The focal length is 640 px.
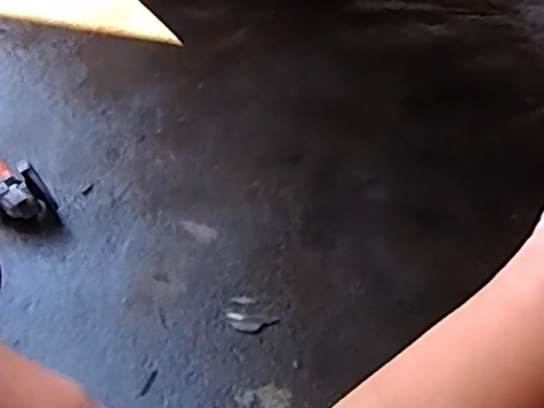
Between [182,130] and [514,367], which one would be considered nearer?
[514,367]

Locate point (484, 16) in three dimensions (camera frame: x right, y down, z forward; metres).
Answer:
(0.550, -0.487, 1.680)

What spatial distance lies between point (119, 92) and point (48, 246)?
1.497 feet

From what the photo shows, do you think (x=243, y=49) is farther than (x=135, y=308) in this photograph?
Yes

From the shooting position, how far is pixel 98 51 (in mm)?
1499

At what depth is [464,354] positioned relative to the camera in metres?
0.295

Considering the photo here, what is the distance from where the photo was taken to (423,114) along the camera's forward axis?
1322 mm

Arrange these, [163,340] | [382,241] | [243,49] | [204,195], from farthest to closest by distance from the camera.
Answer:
[243,49] > [204,195] > [382,241] > [163,340]

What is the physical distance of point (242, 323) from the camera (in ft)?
3.129

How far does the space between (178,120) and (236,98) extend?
0.137 m

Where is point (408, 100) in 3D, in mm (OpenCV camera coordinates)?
(286, -218, 1360)

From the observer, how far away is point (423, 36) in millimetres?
1591

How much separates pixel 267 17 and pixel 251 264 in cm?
81.0

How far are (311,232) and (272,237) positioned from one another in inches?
2.59

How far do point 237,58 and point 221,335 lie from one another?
766 millimetres

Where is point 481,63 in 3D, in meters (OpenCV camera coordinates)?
(0.479, -0.324, 1.494)

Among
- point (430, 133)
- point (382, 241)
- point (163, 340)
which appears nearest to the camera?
point (163, 340)

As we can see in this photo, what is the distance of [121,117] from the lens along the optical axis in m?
1.313

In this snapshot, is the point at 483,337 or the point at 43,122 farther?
the point at 43,122

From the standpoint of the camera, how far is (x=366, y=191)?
3.736 feet

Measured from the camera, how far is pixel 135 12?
5.244ft

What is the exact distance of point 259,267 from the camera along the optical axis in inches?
40.67

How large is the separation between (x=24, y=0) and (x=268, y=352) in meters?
1.245
